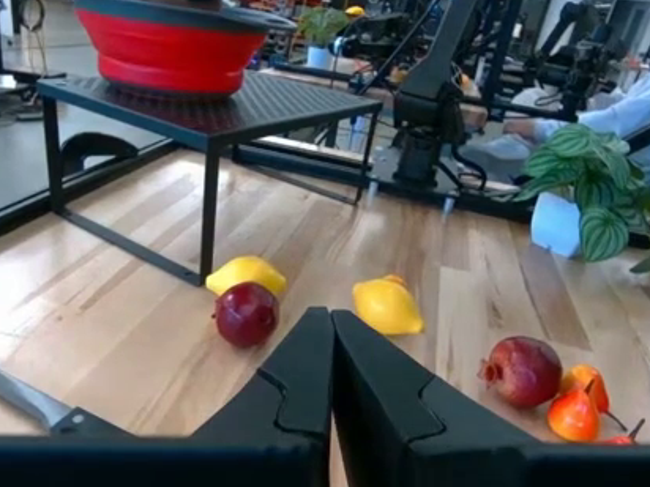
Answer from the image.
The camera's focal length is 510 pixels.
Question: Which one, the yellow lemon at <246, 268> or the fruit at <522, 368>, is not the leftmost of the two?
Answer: the fruit

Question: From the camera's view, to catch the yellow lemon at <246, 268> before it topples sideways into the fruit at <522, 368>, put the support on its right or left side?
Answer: right

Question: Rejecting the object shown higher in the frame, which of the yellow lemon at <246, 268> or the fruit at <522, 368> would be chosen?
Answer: the fruit

